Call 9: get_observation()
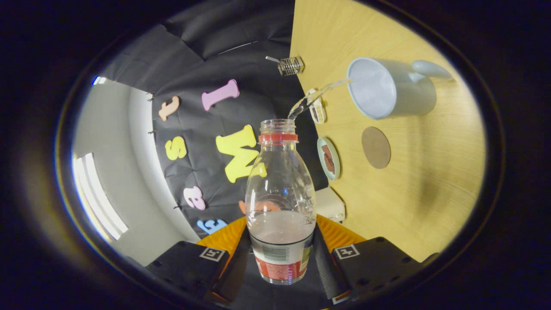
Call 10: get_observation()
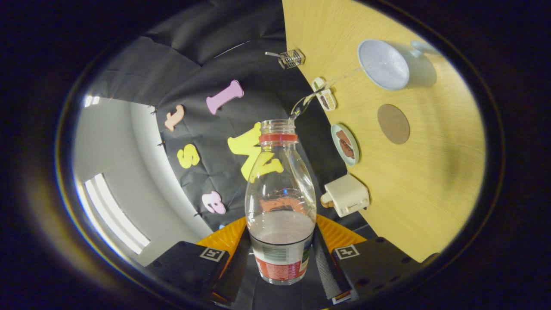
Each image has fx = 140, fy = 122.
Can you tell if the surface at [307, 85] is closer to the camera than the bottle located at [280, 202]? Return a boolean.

False

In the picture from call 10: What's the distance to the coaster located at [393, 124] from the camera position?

Around 20 centimeters.

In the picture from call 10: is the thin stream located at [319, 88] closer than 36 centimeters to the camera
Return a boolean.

False

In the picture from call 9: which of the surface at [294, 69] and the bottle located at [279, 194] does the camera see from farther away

The surface at [294, 69].

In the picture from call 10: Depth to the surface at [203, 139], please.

Around 92 centimeters.

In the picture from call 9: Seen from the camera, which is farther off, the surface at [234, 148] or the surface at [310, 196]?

The surface at [234, 148].

